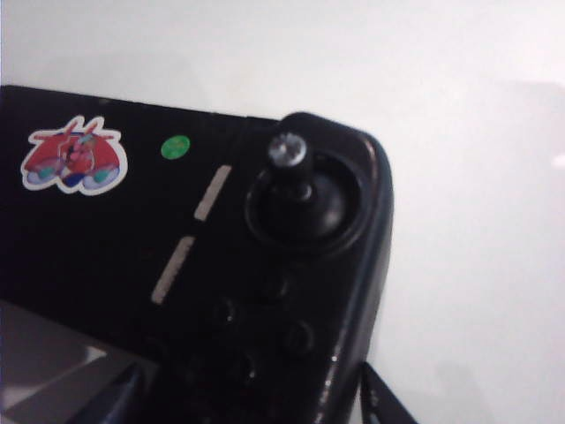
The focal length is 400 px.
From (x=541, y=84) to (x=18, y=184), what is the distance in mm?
185

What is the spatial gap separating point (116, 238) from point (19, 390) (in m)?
0.065

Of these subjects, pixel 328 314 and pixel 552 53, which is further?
pixel 552 53

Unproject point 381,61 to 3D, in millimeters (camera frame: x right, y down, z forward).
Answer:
(39, -62, 168)

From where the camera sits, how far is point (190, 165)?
0.124 m

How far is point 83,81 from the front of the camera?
210 millimetres

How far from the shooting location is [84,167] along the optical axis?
0.439ft

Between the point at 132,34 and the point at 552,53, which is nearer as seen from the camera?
the point at 552,53

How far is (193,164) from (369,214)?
0.194 feet

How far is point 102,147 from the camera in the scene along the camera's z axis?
13.7 cm

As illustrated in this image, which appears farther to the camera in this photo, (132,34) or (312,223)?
(132,34)

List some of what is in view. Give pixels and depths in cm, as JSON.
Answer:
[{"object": "remote control", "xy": [177, 265], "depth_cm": 10.5}, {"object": "white table", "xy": [460, 132], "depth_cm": 14.1}, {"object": "joystick", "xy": [288, 152], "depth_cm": 8.2}]

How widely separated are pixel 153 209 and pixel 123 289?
0.079 feet

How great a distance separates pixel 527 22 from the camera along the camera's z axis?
0.523ft

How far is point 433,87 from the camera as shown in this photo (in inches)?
6.07

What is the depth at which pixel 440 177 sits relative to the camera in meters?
0.134

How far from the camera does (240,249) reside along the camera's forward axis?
3.77 inches

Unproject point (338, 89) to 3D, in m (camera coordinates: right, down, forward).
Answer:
(0.021, -0.050, 0.166)
